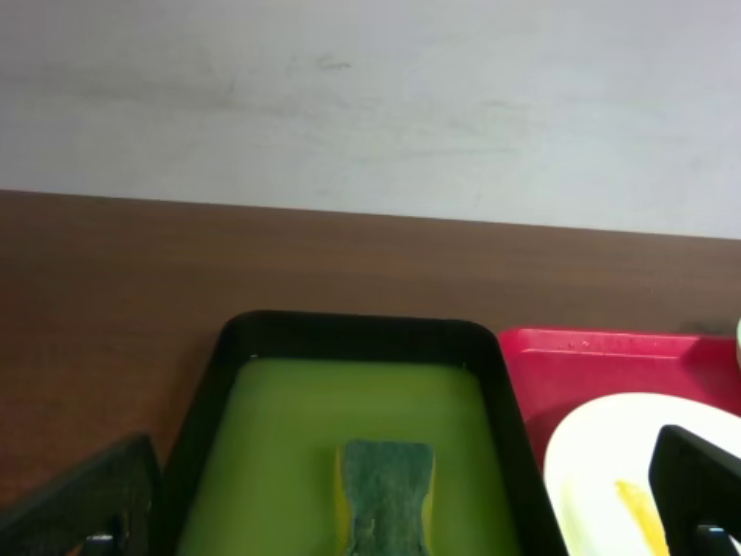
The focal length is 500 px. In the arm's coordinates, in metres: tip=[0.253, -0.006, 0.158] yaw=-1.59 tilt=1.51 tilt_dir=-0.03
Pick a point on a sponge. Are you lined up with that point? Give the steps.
Sponge: at (385, 470)
Going straight down, the gripper lands: below the picture
Offset right in the picture ~ 0.003 m
Offset up in the picture ~ 0.110 m
Picture right, in the arm's axes = (cos(yaw), sin(yaw)) = (cos(-1.59), sin(-1.59)) = (-0.019, -1.000)
Picture up, in the arm's axes = (-sin(yaw), cos(yaw)) = (1.000, -0.019)
Move = offset right * picture right + offset up * picture up = 0.003 * (-0.019, -1.000) + 0.110 * (1.000, -0.019) = (0.110, -0.005) m
Target = tip + move = (0.253, -0.006) + (0.110, -0.005) = (0.363, -0.011) m
Distance to move = sqrt(0.110**2 + (-0.005)**2) = 0.110 m
Lined up (within 0.02 m)? 0.110 >= 0.02, so no
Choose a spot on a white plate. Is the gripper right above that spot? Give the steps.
White plate: at (601, 445)
Going straight down, the gripper lands: below the picture
Offset right in the picture ~ 0.140 m
Offset up in the picture ~ 0.158 m
Picture right, in the arm's axes = (cos(yaw), sin(yaw)) = (cos(-1.59), sin(-1.59)) = (-0.019, -1.000)
Picture up, in the arm's axes = (-sin(yaw), cos(yaw)) = (1.000, -0.019)
Move = offset right * picture right + offset up * picture up = 0.140 * (-0.019, -1.000) + 0.158 * (1.000, -0.019) = (0.155, -0.143) m
Target = tip + move = (0.253, -0.006) + (0.155, -0.143) = (0.408, -0.149) m
Distance to move = sqrt(0.155**2 + (-0.143)**2) = 0.211 m
Lined up (within 0.02 m)? 0.211 >= 0.02, so no
